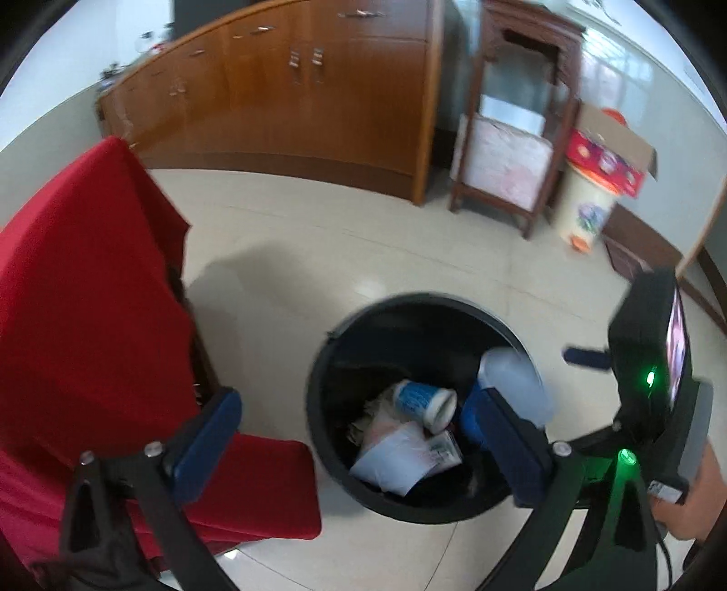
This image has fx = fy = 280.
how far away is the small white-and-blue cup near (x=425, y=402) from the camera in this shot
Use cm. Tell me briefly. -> About 37.3 cm from the camera.
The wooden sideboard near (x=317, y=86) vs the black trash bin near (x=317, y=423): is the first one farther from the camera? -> yes
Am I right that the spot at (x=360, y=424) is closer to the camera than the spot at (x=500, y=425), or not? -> no
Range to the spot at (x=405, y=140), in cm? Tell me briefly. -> 74.2 cm from the camera.
